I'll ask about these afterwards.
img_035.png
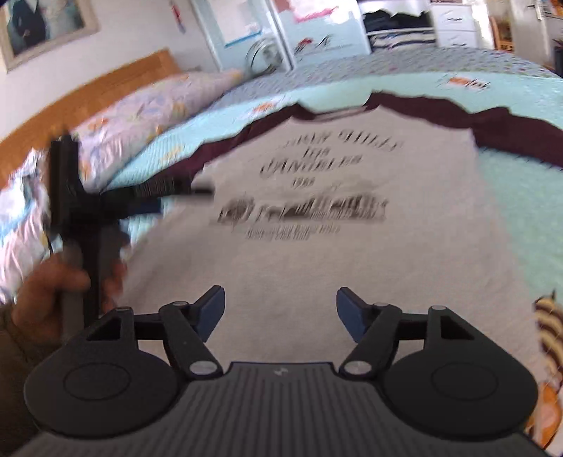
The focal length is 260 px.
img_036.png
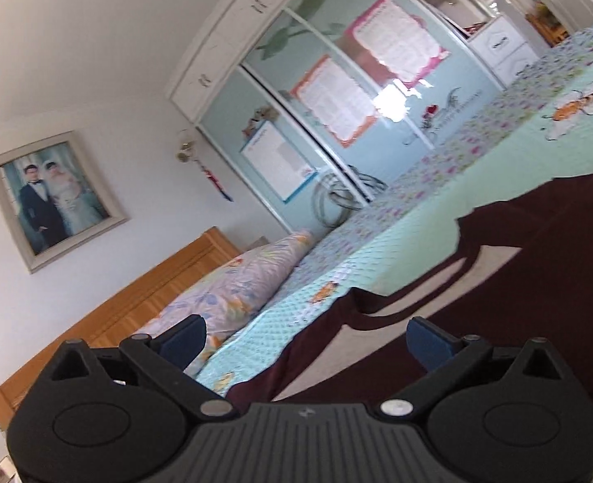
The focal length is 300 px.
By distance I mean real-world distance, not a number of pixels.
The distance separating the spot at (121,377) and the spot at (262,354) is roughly 0.530 meters.
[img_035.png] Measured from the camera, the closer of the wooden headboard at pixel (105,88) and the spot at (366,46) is the wooden headboard at pixel (105,88).
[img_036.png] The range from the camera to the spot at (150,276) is 1.531 meters.
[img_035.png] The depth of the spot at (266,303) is 0.190 meters.
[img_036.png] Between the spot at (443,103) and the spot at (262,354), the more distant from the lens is the spot at (443,103).
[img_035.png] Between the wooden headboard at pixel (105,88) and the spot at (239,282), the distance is 1.654 meters.
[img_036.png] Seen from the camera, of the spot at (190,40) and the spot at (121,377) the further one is the spot at (190,40).
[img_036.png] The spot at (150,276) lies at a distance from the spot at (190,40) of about 2.165 meters.
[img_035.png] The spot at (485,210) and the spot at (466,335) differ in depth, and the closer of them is the spot at (466,335).
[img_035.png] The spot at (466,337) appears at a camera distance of 0.062 meters.
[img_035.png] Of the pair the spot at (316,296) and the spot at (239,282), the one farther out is the spot at (239,282).
